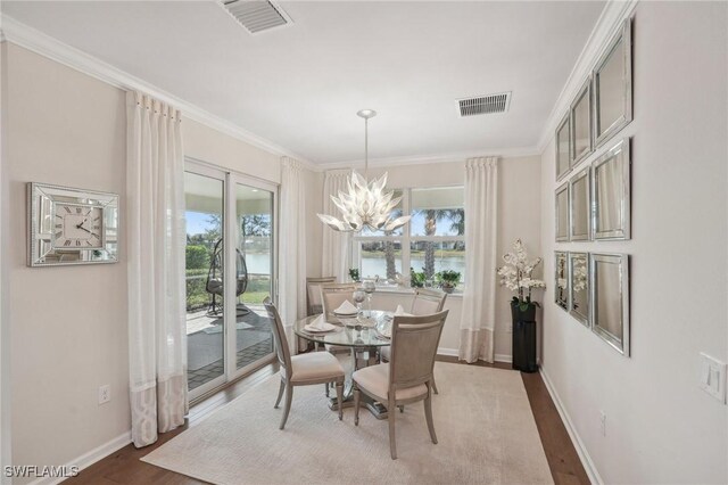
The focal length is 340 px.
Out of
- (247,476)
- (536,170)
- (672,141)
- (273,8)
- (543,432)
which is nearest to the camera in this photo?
(672,141)

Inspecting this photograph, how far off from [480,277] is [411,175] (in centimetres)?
172

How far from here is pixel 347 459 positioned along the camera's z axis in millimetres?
2344

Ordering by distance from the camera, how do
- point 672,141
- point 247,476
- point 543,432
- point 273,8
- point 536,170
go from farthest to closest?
point 536,170 → point 543,432 → point 247,476 → point 273,8 → point 672,141

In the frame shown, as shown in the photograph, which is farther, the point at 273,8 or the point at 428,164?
the point at 428,164

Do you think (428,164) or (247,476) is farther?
(428,164)

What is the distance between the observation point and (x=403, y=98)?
2904 millimetres

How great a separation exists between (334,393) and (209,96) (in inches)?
116

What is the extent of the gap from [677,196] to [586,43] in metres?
1.34

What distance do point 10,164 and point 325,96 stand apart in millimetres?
2078

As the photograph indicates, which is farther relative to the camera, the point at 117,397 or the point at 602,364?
the point at 117,397

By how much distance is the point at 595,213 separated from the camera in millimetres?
2098

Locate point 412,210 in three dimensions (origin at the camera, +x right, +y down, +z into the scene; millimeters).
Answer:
(711, -477, 5008)

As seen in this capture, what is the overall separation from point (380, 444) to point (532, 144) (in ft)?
12.2

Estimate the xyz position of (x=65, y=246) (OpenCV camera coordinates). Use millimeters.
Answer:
(-1896, 25, 2162)

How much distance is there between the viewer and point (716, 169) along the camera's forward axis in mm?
1051

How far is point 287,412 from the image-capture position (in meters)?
2.71

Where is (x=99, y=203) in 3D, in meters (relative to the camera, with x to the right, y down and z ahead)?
(-1.82, -0.27, 2.34)

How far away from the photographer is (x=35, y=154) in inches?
80.0

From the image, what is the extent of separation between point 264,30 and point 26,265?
1956 millimetres

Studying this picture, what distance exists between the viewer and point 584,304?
233 centimetres

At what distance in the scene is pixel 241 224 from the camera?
3943 mm

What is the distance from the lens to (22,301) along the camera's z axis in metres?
1.98
